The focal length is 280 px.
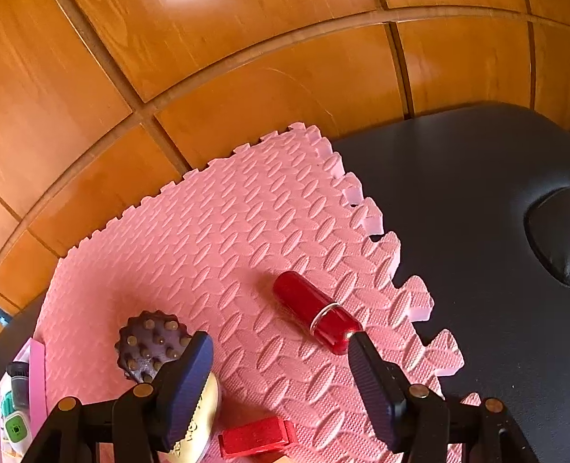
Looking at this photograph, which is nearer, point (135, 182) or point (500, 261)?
point (500, 261)

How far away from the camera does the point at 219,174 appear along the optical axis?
1.223ft

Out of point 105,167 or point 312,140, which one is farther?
point 105,167

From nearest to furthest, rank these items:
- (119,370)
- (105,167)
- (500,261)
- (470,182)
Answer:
(500,261), (119,370), (470,182), (105,167)

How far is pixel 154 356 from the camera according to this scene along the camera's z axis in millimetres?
162

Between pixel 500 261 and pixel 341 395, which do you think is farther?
pixel 500 261

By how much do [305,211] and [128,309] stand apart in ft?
0.721

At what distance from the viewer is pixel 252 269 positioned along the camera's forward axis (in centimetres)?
23.6

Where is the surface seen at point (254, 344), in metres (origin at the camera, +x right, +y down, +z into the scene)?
(-0.022, 0.081, 0.187)

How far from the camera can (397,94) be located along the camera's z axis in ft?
1.259

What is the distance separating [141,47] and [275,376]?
1.353 ft

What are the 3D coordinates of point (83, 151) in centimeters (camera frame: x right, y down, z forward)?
(-32.3, -14.1, 34.6)

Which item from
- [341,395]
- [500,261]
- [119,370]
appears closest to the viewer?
[341,395]

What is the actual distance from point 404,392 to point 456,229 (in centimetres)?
17.3

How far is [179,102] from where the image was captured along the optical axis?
1.134ft

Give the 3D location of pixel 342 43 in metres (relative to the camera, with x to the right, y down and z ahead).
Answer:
(0.082, -0.274, 0.322)

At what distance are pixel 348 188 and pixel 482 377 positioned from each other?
0.666 feet

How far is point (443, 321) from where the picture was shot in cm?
15.0

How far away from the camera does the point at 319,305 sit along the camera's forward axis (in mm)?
163

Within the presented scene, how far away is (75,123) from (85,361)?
13.58 inches

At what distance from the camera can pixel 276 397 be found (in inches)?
6.07

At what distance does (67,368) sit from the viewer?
0.235m

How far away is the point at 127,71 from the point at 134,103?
53 millimetres
